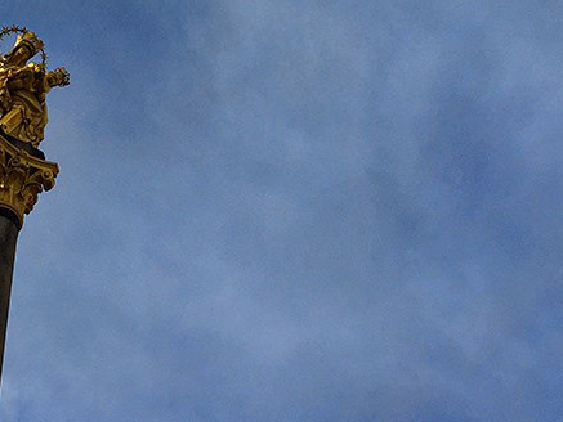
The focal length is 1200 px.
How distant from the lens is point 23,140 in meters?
25.3

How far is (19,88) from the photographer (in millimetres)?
26204

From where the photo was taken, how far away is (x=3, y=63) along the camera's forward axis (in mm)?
26911

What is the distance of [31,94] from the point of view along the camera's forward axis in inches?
1037

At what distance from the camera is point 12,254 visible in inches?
897

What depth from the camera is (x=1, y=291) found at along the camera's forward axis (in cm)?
2187

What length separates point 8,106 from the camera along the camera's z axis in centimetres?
2564

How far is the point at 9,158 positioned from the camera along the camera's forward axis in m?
24.6

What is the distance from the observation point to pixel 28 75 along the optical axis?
26609 mm
